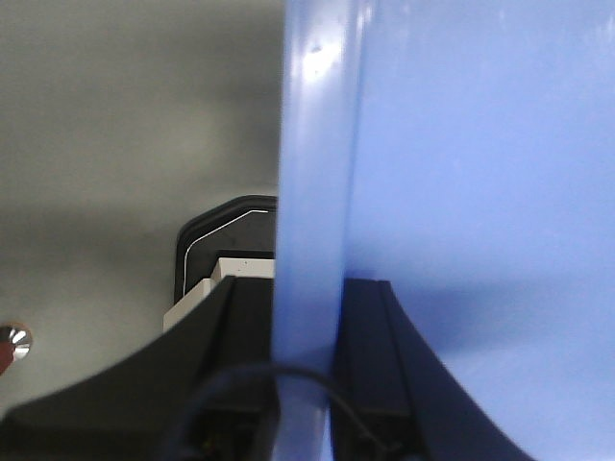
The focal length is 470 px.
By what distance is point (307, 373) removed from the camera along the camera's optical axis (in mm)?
95

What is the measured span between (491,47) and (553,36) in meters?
0.02

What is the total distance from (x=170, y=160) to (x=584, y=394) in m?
0.88

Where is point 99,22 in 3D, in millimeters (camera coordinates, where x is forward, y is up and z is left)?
(1121, 439, 460)

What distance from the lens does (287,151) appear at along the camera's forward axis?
8.8 cm

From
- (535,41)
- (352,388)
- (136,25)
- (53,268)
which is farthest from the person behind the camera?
(136,25)

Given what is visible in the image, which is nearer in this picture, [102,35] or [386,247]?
[386,247]

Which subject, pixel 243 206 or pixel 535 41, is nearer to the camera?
pixel 535 41

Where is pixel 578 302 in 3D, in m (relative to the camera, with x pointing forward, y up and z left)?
(0.143, -0.028, -0.084)

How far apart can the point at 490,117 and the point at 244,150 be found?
40.53 inches

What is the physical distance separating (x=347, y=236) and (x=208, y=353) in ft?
0.20

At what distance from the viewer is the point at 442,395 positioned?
0.07m

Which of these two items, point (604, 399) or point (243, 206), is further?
point (243, 206)

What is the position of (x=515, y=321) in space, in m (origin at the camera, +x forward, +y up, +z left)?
(0.140, -0.033, -0.064)

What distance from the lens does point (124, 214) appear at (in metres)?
0.91

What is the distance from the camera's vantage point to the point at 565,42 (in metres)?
0.12

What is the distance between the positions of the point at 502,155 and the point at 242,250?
1.17 m

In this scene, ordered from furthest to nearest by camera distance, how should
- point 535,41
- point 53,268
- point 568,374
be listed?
point 53,268, point 568,374, point 535,41

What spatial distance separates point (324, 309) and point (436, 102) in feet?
0.20

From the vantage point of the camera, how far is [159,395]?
6.7 cm

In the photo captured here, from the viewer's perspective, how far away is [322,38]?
0.08m

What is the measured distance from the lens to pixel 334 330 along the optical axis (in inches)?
3.78

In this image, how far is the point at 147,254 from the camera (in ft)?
3.07
